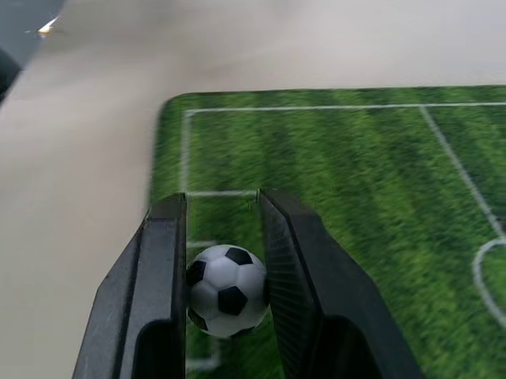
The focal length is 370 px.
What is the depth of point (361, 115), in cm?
16.5
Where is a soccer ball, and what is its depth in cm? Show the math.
Position in the image: (226, 275)
Edge pixels: (224, 244), (230, 335)
Apparent span = √((230 - 224)² + (335 - 244)²) = 91 px
Actual span ≈ 2.1 cm
Depth = focal length · actual span / apparent span = 370 · 2.1 / 91 = 8.5 cm
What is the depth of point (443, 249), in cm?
12.0
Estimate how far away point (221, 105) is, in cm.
17.6
